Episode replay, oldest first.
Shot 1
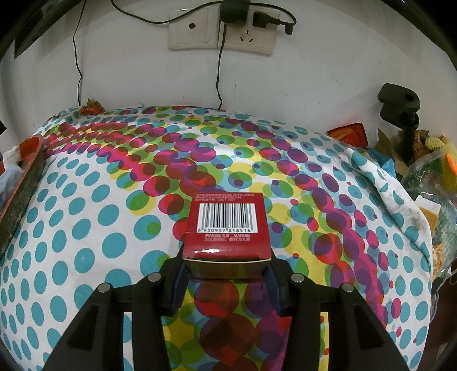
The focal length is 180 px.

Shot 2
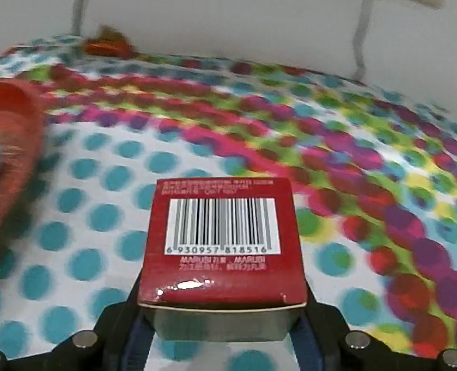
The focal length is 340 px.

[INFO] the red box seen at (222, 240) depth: 91 millimetres
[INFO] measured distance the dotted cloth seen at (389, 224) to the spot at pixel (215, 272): 177 millimetres
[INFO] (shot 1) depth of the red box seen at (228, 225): 92 millimetres
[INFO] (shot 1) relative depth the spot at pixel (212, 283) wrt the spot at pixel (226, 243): 28 millimetres
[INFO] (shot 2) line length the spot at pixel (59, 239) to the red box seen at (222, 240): 160 millimetres
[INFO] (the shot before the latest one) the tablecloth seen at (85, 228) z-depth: 126 millimetres
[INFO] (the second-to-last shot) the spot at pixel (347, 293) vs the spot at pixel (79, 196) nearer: The spot at pixel (347, 293)
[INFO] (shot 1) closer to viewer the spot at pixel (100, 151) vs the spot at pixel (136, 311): The spot at pixel (136, 311)
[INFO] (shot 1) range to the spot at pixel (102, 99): 289 millimetres
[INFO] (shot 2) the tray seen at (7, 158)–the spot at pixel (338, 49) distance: 360 millimetres
